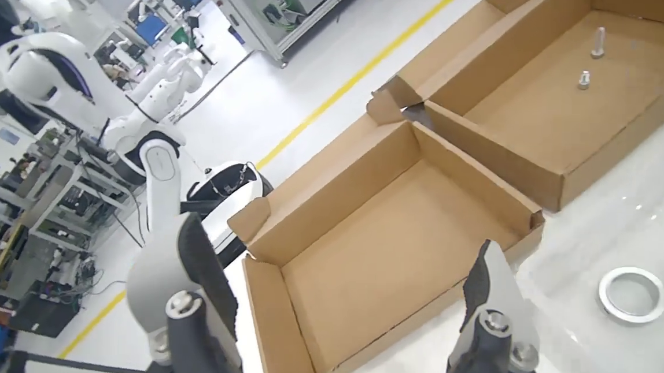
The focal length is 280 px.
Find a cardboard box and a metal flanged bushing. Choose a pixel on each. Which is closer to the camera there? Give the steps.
Cardboard box: at (373, 240), depth ≈ 39.2 cm
Metal flanged bushing: at (619, 312), depth ≈ 21.7 cm
Comparison: 21.7 < 39.2
Closer: metal flanged bushing
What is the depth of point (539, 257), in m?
0.277
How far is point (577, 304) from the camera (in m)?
0.242
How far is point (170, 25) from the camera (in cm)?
429.7
